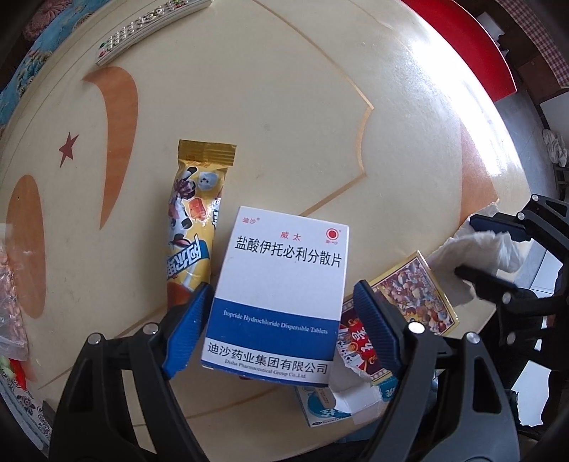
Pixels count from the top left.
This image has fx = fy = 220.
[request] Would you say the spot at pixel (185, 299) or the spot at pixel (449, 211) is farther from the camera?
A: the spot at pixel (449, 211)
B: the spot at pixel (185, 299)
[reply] A: the spot at pixel (449, 211)
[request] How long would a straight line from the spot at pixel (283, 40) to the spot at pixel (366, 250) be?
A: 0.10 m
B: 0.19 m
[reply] B: 0.19 m
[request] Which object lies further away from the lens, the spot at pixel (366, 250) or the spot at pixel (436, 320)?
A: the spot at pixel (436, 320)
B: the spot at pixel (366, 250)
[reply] B: the spot at pixel (366, 250)
